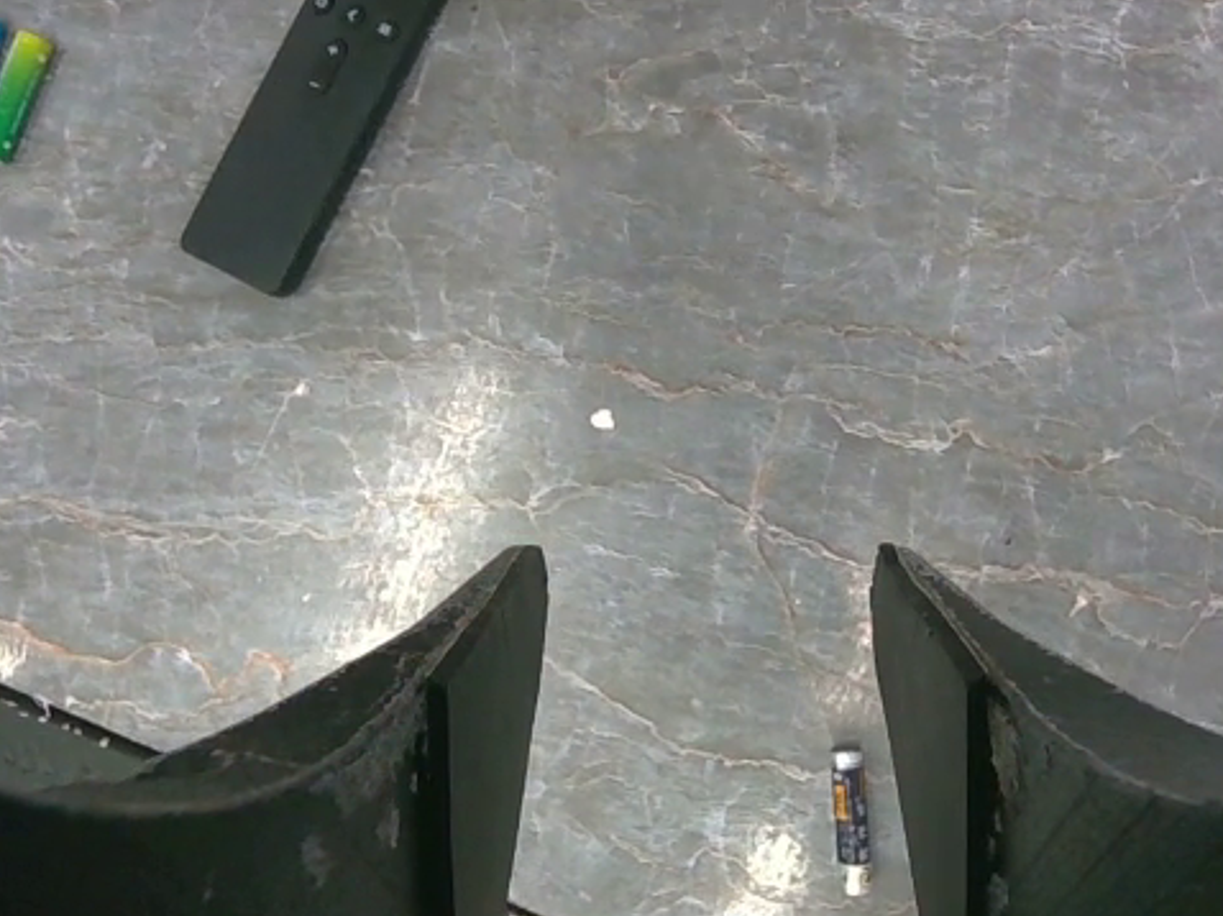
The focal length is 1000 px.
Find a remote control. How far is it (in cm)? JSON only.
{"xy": [351, 44], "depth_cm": 31.5}
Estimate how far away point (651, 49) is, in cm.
32.1
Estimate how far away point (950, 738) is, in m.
0.101
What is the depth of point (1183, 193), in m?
0.310
